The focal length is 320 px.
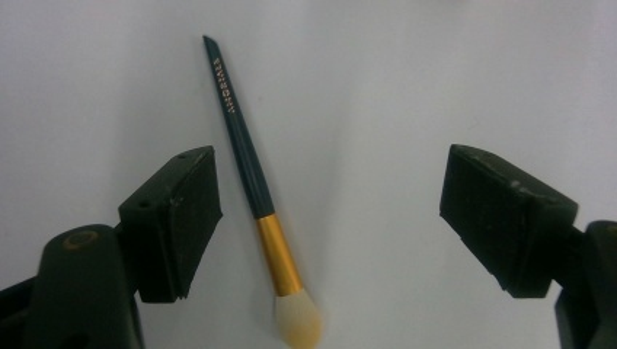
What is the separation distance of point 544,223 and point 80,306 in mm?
89

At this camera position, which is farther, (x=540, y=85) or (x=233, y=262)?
(x=540, y=85)

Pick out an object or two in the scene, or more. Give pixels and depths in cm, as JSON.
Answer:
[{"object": "brush", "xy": [256, 195], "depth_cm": 17.4}]

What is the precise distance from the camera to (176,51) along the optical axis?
17.6 cm

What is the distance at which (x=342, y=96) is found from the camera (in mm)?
188

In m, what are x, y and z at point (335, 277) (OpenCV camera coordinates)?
(0.016, 0.061, 0.187)

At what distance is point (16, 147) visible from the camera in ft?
0.545

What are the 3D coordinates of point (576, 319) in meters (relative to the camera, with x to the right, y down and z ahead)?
(0.053, 0.029, 0.062)

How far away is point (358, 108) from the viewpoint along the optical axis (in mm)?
189

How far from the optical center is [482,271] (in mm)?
200

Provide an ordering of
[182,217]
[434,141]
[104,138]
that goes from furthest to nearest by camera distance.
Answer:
[434,141] → [104,138] → [182,217]

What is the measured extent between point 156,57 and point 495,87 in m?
0.206

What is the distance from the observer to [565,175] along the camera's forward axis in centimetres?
20.9

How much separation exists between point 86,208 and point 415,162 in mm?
189

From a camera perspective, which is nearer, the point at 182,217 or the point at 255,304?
the point at 182,217

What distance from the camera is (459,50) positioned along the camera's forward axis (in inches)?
7.79

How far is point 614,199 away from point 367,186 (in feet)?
0.577

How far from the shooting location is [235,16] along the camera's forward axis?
180 mm
